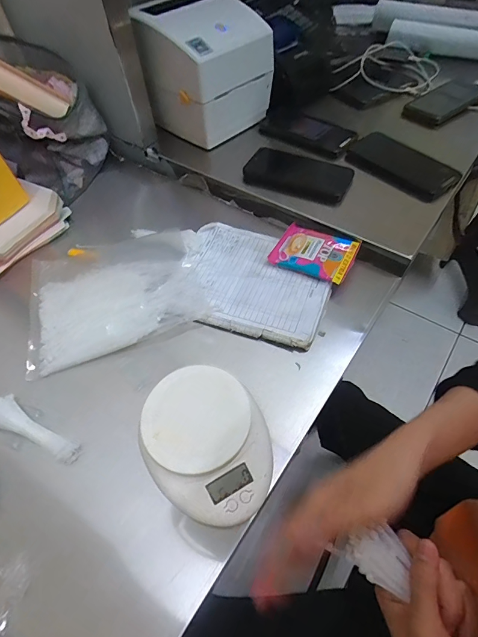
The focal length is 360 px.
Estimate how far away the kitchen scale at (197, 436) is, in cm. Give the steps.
Endpoints: (207, 365), (207, 526)
Physical span ≈ 15.5 cm
Span in the image = 526 − 365 = 161 px
Depth = focal length × physical span / span in the image = 360 × 15.5 / 161 = 34.7 cm
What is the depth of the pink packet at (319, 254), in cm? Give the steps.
Endpoints: (277, 242), (352, 265)
Physical span ≈ 10.9 cm
Span in the image = √((352 − 277)² + (265 − 242)²) = 78 px
Depth = focal length × physical span / span in the image = 360 × 10.9 / 78 = 50.3 cm
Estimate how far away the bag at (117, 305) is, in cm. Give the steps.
Endpoints: (27, 346), (206, 298)
Physical span ≈ 24.2 cm
Span in the image = √((206 − 27)² + (346 − 298)²) = 185 px
Depth = focal length × physical span / span in the image = 360 × 24.2 / 185 = 47.1 cm
